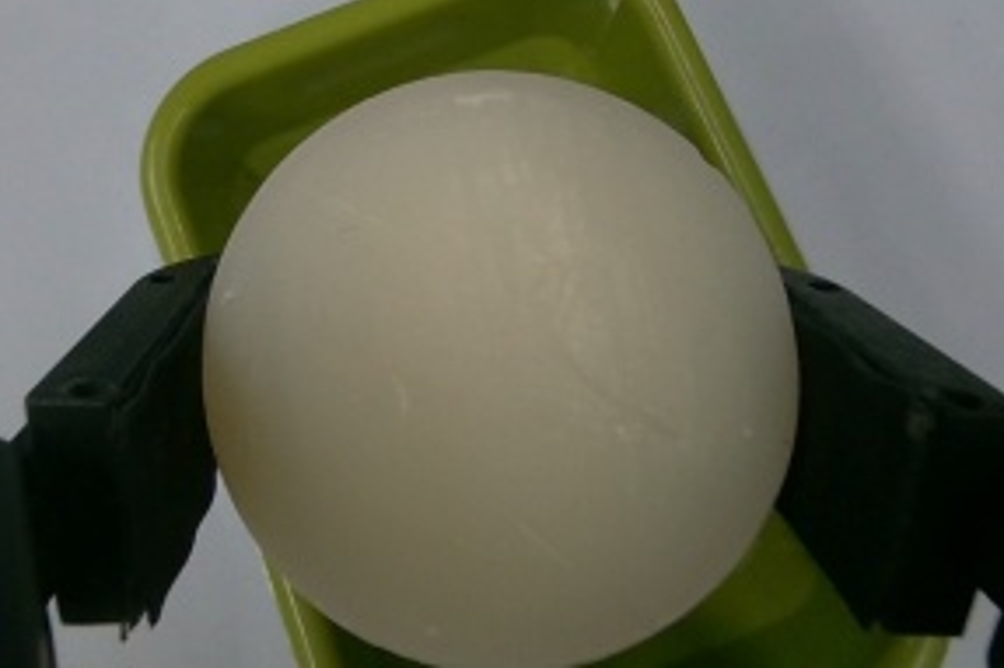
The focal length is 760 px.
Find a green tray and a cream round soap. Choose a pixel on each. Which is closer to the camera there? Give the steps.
Green tray: pixel (550, 5), depth: about 13.3 cm
Cream round soap: pixel (502, 354), depth: about 7.1 cm
Compare the depths: 7.1 < 13.3
Closer to the camera: cream round soap
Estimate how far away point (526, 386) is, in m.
0.070
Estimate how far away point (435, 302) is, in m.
0.072
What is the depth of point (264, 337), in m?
0.076
